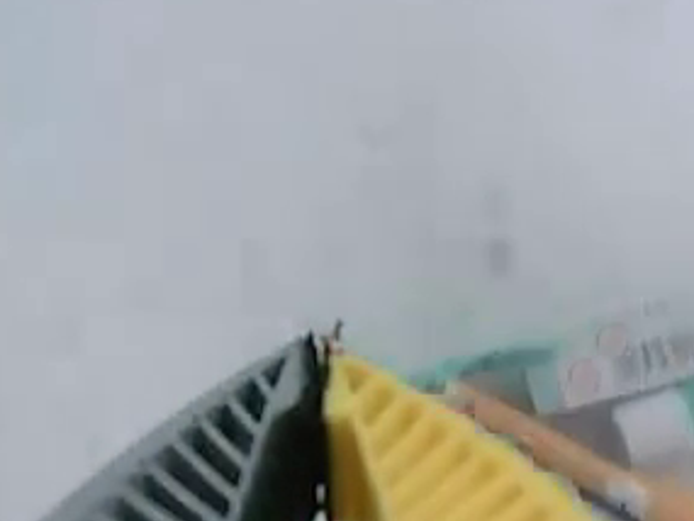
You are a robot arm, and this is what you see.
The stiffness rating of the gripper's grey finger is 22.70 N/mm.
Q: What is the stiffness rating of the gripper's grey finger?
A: The grey finger's stiffness rating is 22.70 N/mm.
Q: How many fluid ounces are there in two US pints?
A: There are 32 US fluid ounces in two US pints.
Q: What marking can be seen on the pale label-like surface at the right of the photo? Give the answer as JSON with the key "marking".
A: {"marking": "reddish round marks beside dark, blurry marks"}
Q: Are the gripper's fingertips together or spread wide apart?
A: Together at the tips
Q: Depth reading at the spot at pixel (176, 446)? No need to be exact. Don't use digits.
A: Eleven centimetres.
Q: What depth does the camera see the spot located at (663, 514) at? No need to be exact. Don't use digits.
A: Thirty-one centimetres.
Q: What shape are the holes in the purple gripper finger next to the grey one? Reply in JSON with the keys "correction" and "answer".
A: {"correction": "The finger next to the grey one is yellow, not purple.", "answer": "It has a row of slanted ribs with recesses between them."}
